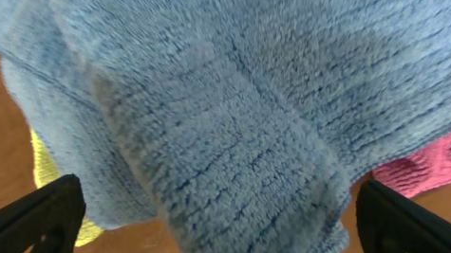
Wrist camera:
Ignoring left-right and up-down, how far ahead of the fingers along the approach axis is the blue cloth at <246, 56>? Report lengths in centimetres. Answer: Roughly 3.5 centimetres ahead of the tips.
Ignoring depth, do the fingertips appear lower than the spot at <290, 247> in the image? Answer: No.
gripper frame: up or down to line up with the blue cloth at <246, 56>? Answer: Go up.
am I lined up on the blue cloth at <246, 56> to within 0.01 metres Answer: no
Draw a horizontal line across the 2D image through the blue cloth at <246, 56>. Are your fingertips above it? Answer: No.
